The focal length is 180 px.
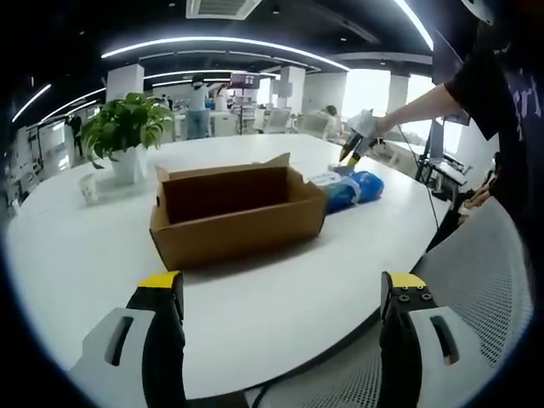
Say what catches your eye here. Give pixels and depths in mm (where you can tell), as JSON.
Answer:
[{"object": "potted plant", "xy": [122, 127]}, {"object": "small white cup", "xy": [86, 187]}, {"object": "blue packs", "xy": [351, 187], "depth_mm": 444}]

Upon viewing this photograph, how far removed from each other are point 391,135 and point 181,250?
5.11m

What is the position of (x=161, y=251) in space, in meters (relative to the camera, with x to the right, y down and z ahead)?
(-0.169, 0.077, 0.207)

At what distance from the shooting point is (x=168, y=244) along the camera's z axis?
8.18 inches

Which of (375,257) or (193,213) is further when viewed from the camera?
(193,213)

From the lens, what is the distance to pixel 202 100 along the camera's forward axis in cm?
231.7

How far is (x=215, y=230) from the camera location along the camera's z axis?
23.4cm

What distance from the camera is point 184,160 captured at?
0.68 metres

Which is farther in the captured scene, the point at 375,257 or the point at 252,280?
the point at 375,257

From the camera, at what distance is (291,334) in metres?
0.18

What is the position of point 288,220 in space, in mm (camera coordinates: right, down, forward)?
(14, 38, 289)

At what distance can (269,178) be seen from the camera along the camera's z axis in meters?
0.41

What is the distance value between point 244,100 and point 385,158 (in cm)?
360.1

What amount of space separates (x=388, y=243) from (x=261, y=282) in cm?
28.1

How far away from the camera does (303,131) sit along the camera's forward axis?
9.448 ft

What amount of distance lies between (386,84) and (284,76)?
3.61 metres

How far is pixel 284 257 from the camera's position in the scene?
292 mm
